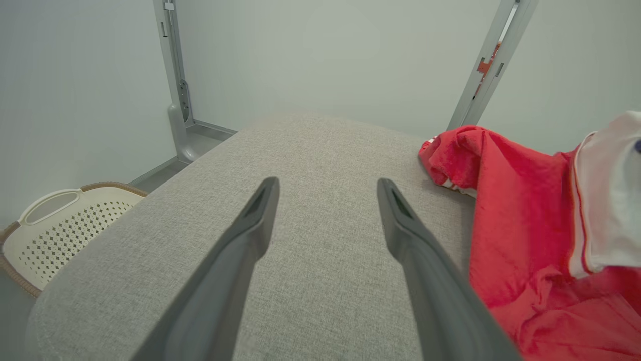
(1) Can you tell how far the wall located at [325, 60] is from the camera?
Solution: 75.1 cm.
(2) Is pixel [430, 294] or pixel [460, 141] the nearer one?
Solution: Pixel [430, 294].
(3) Find the depth of pixel [291, 139].
Solution: 39.4 cm.
(4) I want to know how far pixel [418, 71] is from the camera.
Solution: 68.8 cm.
(5) Does the camera see pixel [134, 260] at a greater distance than pixel [351, 51]? (Y/N)
Solution: N.
(6) Please report the distance between the lens and pixel [398, 23].
Solution: 64.6 cm.
